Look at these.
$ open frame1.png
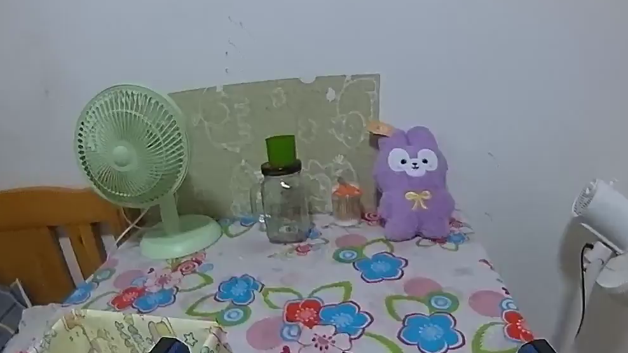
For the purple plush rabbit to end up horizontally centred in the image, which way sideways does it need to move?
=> Left.
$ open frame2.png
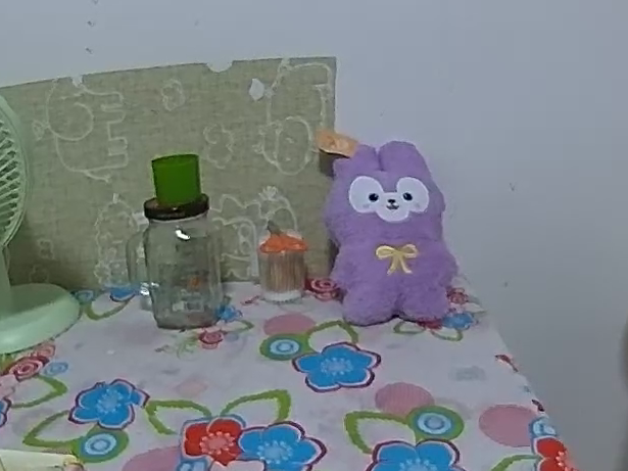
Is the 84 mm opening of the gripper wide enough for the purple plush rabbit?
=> No.
